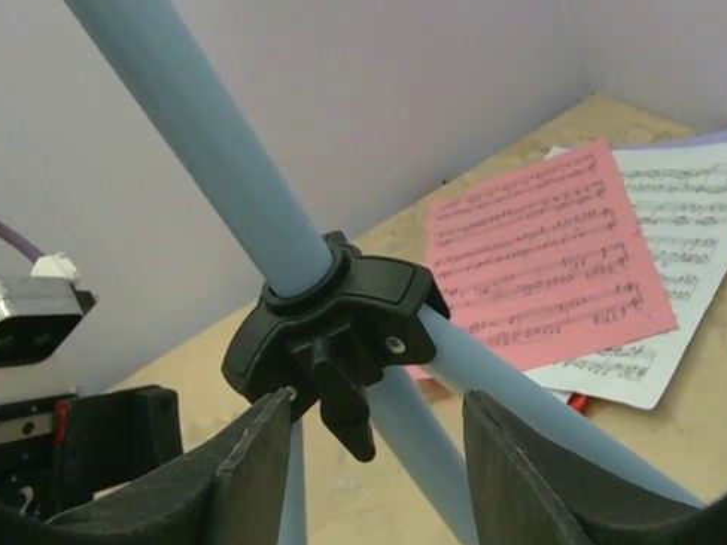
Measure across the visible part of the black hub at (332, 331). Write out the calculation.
Physical size ≈ 4.0 cm
Edge pixels: (262, 294), (394, 365)
Apparent size = √((394 − 262)² + (365 − 294)²) = 150 px
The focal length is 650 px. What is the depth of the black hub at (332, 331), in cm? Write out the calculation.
Depth = focal length × physical size ÷ apparent size = 650 × 4.0 ÷ 150 = 17.3 cm
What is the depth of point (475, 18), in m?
0.73
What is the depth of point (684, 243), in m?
0.53
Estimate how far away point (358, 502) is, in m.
0.48
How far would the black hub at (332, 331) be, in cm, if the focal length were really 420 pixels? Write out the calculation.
Depth = focal length × physical size ÷ apparent size = 420 × 4.0 ÷ 150 = 11.2 cm
